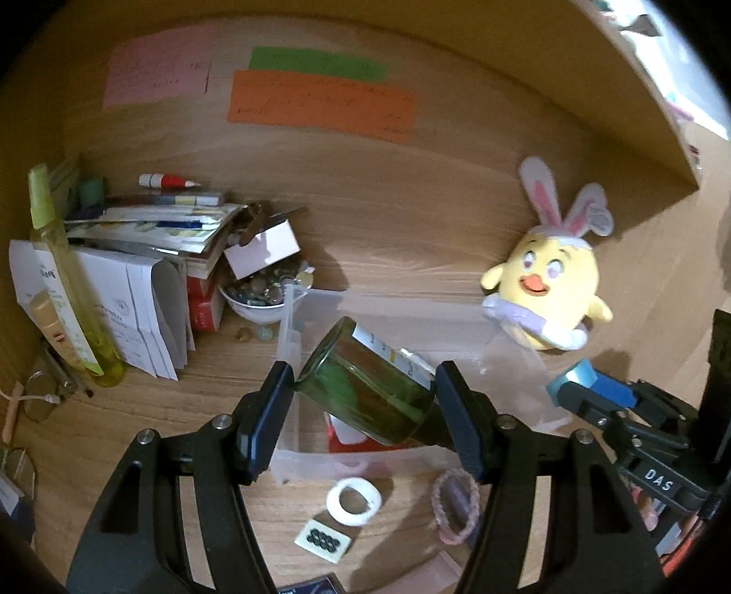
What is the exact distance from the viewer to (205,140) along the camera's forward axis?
0.241m

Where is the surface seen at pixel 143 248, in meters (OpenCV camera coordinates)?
(-0.173, -0.036, 0.167)

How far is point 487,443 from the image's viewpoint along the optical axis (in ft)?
0.222

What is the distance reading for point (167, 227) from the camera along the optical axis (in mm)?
187

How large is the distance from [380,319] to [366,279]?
121 millimetres

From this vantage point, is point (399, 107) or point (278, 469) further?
point (399, 107)

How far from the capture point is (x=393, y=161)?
0.305 m

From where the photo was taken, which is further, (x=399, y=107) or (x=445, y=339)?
(x=445, y=339)

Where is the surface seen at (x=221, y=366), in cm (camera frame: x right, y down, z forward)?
(-14.8, 7.3, 25.6)

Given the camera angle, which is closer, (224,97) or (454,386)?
(454,386)

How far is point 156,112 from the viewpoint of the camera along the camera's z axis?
0.197m

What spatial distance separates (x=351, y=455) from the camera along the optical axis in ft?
0.482

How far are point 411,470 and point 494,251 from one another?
351 mm

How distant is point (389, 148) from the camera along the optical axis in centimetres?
29.4

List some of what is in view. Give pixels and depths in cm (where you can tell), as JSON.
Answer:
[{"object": "dark green glass jar", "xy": [370, 393]}, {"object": "yellow-green bottle", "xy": [69, 283]}, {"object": "clear plastic bin", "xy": [292, 347]}, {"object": "white tape ring", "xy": [354, 501]}, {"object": "yellow bunny-eared plush", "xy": [548, 292], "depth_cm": 31.2}]

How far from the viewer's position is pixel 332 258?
371 mm

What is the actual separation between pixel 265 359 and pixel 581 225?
45.9cm

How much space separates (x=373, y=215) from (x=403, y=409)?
278 millimetres
